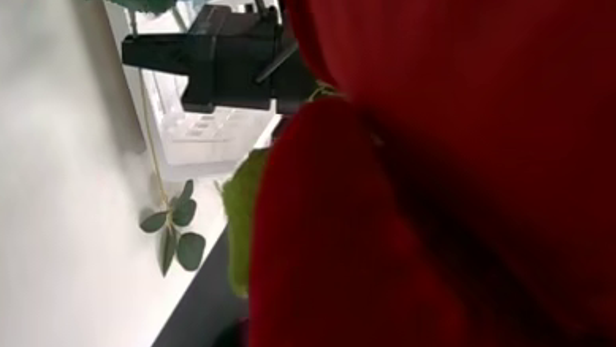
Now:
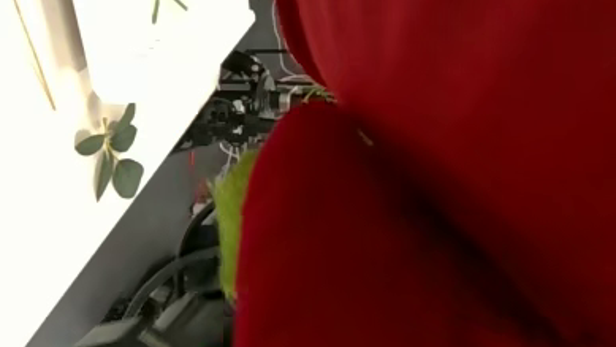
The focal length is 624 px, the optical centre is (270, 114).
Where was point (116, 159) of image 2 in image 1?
[179, 233]
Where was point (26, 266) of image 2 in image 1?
[101, 344]
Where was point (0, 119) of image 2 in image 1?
[72, 205]
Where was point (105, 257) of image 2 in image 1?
[173, 330]
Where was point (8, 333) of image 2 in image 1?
out of view
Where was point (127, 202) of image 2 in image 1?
[191, 274]
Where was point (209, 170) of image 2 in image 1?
hidden
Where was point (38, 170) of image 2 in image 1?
[108, 250]
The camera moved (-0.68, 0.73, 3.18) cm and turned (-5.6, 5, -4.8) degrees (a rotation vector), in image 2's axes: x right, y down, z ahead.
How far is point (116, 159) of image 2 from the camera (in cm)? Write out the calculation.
In image 1: (179, 233)
Lens distortion: small
With the camera's turn undone = (179, 233) rotated by (5.6, -5, 4.8) degrees = (117, 162)
Disparity in y = 162 − 159 = 3 px, too small to triangulate
Depth ≈ 73.2 cm
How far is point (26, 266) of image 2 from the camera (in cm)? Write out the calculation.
In image 1: (101, 344)
Lens distortion: small
With the camera's turn undone = (101, 344) rotated by (5.6, -5, 4.8) degrees = (31, 265)
Disparity in x = 31 − 26 = 5 px, too small to triangulate
Depth ≈ 57.7 cm
